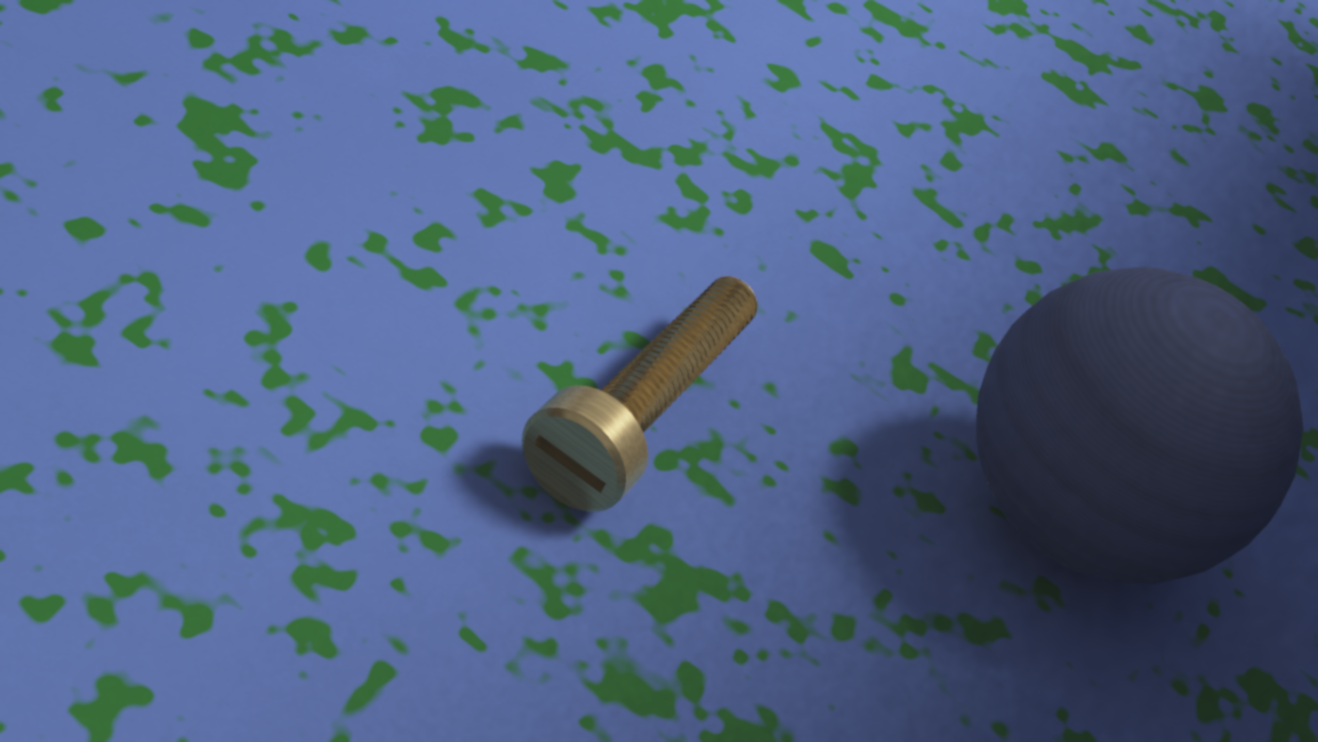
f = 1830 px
teleop here, will the ball fit between the pads at 17 mm open? True or false?
False
From where this photo was taken, how far away is the bolt? A rough figure will do.
224 mm
